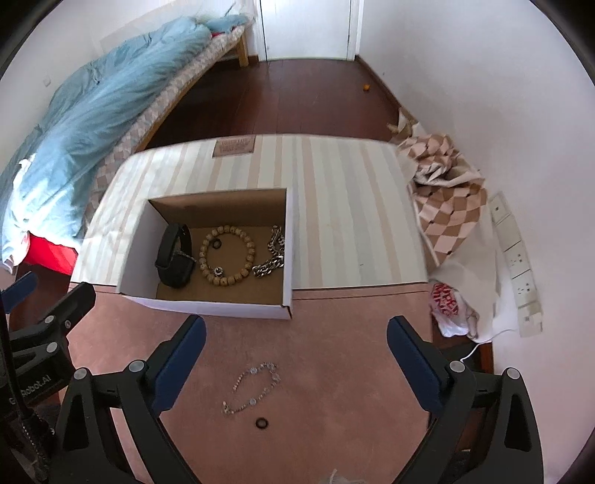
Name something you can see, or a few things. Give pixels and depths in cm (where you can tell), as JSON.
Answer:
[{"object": "small dark ring", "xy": [216, 244]}, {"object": "red-printed plastic bag", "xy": [446, 305], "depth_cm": 50.2}, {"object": "white cardboard box", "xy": [208, 303], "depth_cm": 17.8}, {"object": "power strip", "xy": [517, 261]}, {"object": "silver link bracelet", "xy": [257, 387]}, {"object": "silver chain", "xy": [276, 258]}]

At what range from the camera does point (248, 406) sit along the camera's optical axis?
0.200 m

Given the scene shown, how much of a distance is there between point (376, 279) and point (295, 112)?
1.226 meters

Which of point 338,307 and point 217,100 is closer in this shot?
point 338,307

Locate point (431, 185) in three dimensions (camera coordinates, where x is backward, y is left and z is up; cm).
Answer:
(-63.3, -44.4, 22.0)

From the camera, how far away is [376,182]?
0.319 meters

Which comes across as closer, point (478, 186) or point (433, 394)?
point (433, 394)

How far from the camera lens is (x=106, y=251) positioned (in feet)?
0.932

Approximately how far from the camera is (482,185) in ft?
1.594

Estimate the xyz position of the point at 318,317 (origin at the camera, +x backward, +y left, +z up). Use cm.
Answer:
(-24.1, -2.4, -6.9)

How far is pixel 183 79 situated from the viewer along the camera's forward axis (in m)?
0.638

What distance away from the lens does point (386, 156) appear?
345mm

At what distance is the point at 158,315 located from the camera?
24.3 cm

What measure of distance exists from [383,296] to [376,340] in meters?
0.051

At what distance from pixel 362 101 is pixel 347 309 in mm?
1485

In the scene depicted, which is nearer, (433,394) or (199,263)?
(433,394)

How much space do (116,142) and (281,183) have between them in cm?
48.7

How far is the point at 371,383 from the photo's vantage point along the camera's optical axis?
207 mm
